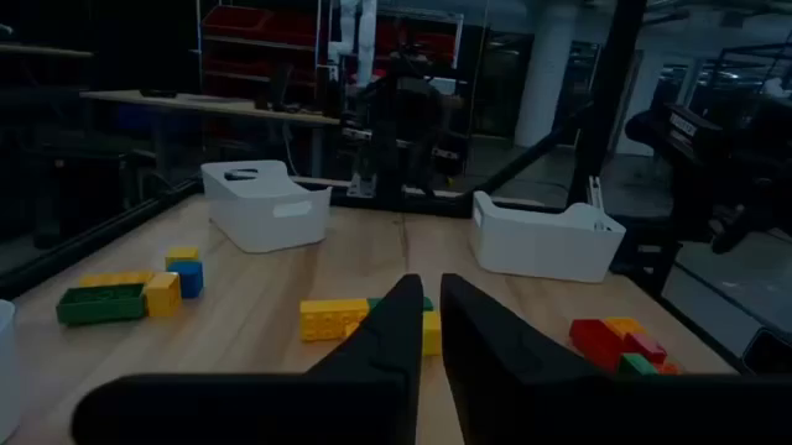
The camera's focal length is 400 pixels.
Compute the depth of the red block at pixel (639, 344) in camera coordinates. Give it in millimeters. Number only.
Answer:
374
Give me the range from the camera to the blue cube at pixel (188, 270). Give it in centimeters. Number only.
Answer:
41.6
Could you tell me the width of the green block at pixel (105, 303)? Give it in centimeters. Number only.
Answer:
3.3
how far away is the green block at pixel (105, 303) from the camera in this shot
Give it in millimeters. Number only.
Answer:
360
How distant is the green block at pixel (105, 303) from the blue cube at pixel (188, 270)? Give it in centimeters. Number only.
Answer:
7.7
